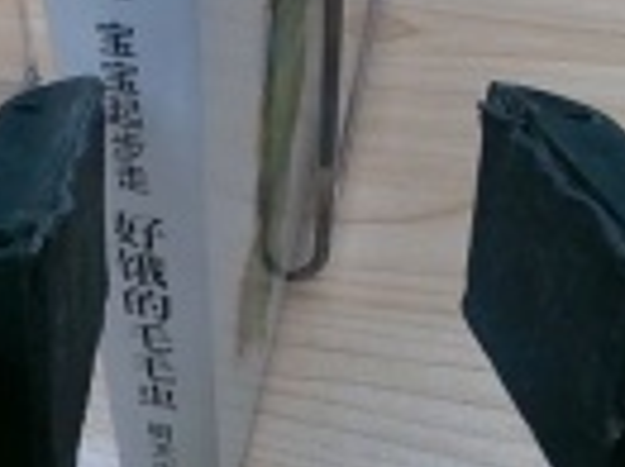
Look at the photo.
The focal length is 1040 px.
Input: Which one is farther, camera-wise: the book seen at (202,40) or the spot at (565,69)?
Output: the spot at (565,69)
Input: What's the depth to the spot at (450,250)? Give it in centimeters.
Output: 21.8 cm
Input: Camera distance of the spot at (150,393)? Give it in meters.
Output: 0.136 m
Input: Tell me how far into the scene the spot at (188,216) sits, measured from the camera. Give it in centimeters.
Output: 10.3 cm
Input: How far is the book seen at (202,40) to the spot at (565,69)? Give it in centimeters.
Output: 18.7 cm
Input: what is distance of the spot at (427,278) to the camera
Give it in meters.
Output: 0.214 m
